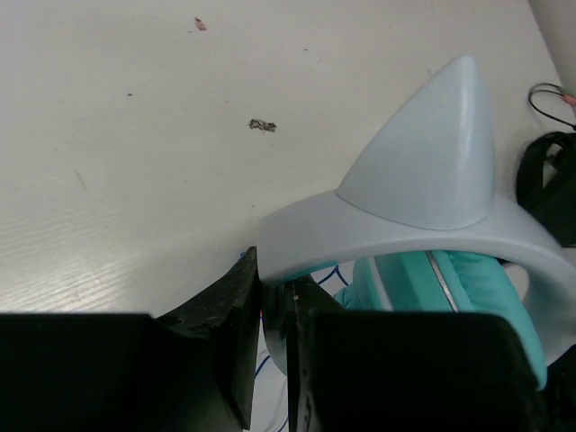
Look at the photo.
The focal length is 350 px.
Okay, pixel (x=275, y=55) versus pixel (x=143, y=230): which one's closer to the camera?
pixel (x=143, y=230)
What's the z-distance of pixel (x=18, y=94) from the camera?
28.2 centimeters
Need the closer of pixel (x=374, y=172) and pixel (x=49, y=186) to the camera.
pixel (x=374, y=172)
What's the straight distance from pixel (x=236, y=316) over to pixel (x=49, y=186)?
27.0 centimeters
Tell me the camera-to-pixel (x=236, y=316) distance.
8.4 centimeters
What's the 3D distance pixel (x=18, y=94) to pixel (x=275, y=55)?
24.0 centimeters
